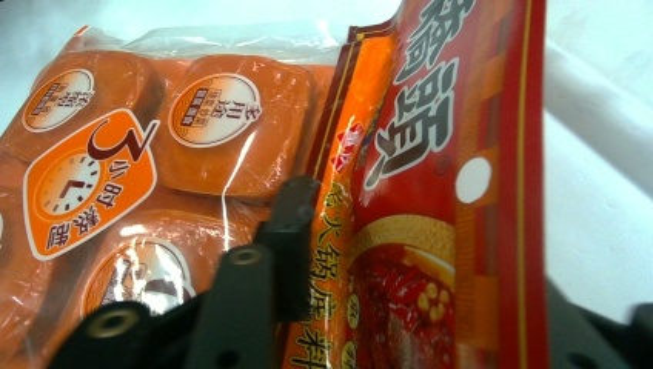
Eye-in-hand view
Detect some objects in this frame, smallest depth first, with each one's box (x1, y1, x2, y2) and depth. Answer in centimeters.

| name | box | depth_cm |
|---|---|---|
| orange plastic food package | [43, 194, 268, 357] | 10.3 |
| orange plastic food package | [152, 55, 314, 198] | 12.0 |
| orange plastic food package | [0, 49, 163, 163] | 14.5 |

